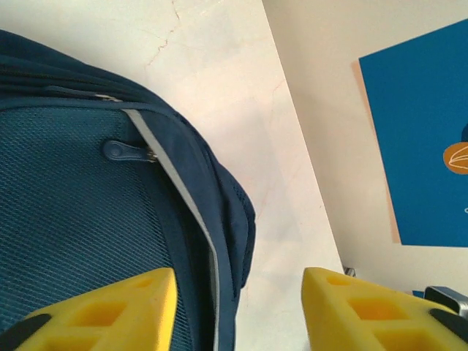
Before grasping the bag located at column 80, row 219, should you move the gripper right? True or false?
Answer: false
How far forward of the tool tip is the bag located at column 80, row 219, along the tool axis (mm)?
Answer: About 80mm along the axis.
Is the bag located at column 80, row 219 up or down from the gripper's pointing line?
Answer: Shift down.
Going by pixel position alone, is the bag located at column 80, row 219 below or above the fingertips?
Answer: In the 2D image, the bag located at column 80, row 219 is above the fingertips.
